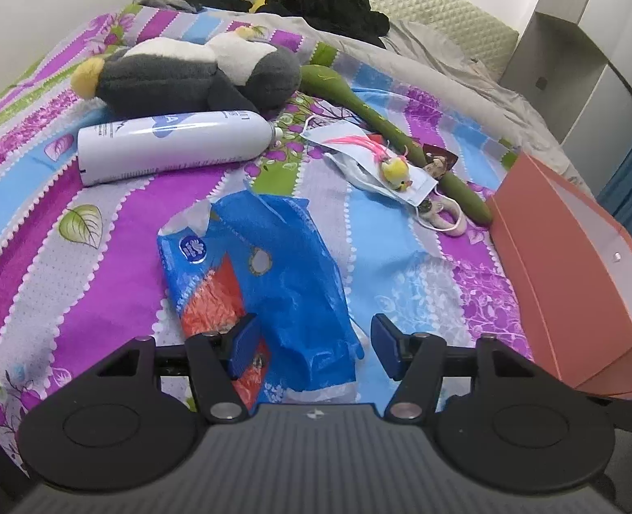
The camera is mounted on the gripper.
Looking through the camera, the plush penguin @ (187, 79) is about 28.3 cm away.
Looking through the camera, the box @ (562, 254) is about 23.4 cm away.
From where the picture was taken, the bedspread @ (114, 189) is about 23.2 cm away.
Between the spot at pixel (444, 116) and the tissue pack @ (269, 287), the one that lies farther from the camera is the spot at pixel (444, 116).
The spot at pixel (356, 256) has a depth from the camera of 26.0 cm.
